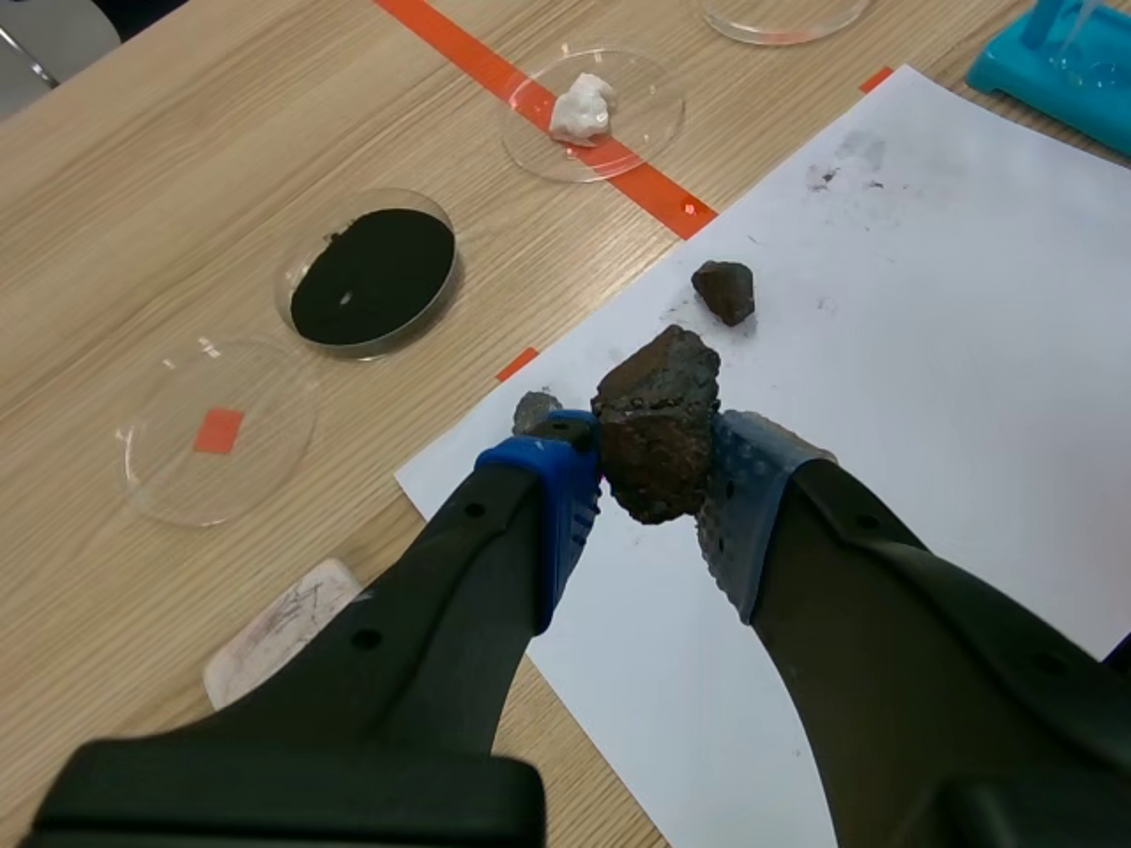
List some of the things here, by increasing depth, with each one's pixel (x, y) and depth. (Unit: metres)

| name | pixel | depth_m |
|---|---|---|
| blue plastic object | [569, 476] | 0.126 |
| white paper sheet | [944, 290] | 0.271 |
| blue plastic object | [1085, 85] | 0.282 |
| orange tape strip | [218, 431] | 0.303 |
| petri dish | [220, 428] | 0.304 |
| orange tape strip | [663, 198] | 0.315 |
| black powder | [373, 276] | 0.322 |
| petri dish | [371, 274] | 0.323 |
| white lump | [582, 113] | 0.329 |
| petri dish | [649, 115] | 0.338 |

